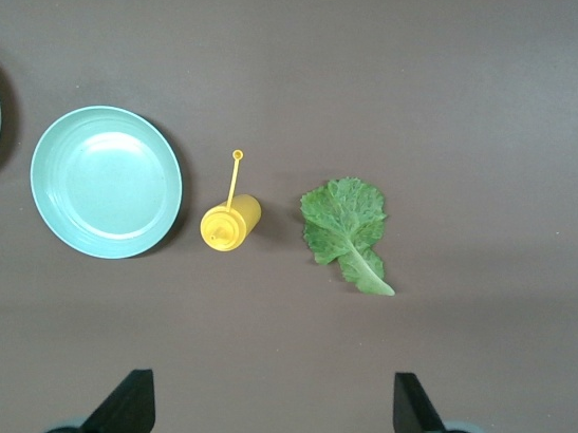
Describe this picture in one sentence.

A turquoise plate, a yellow squeeze bottle and a green lettuce leaf lie on a plain grey-brown surface, with two black gripper fingers at the bottom edge.

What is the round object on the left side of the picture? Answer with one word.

Plate

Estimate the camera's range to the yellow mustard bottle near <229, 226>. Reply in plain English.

41.3 cm.

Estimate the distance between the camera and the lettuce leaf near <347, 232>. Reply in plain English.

About 53.8 cm.

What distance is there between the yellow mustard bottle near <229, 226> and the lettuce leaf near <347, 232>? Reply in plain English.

About 18.5 cm apart.

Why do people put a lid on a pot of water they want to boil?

To heat it faster

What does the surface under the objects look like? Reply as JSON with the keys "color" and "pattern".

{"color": "grey-brown", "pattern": "plain"}

